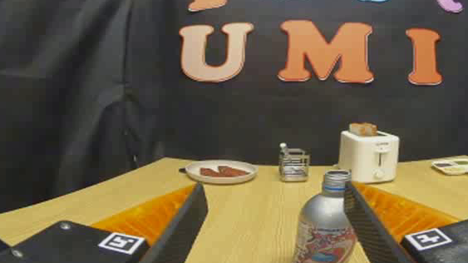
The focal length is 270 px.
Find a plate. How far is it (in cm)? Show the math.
Pixel: (197, 166)
Opposite edges: (185, 172), (256, 172)
Size in pixels = 256 - 185 = 71 px
Actual size: about 19.7 cm
Distance = focal length * actual size / size in pixels = 270 * 19.7 / 71 = 74.9 cm
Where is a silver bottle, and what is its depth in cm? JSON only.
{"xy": [327, 240], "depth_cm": 21.9}
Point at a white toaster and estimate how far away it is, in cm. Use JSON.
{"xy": [367, 153], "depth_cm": 60.4}
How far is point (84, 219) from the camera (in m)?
0.338
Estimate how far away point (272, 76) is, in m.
0.888
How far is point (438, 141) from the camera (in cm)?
78.1
